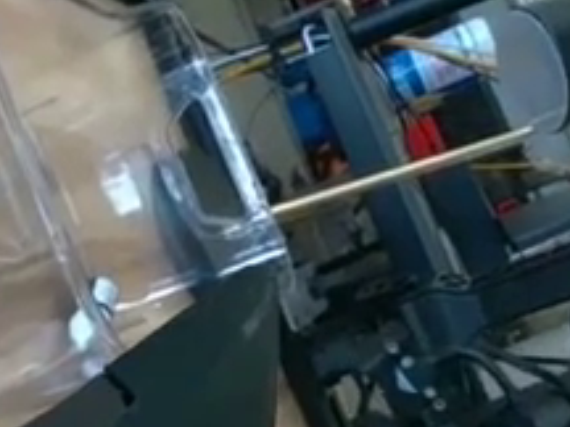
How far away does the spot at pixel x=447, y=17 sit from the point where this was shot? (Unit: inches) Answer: The spot at pixel x=447, y=17 sits about 47.4 in away.
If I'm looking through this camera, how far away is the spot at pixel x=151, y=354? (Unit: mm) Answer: Approximately 80 mm.
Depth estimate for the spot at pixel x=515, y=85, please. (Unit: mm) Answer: The depth is 652 mm.
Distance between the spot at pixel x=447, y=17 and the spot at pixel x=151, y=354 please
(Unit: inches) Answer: About 46.7 in.
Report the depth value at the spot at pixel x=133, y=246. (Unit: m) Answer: The spot at pixel x=133, y=246 sits about 0.418 m away.
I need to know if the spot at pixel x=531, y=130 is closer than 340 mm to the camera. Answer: no
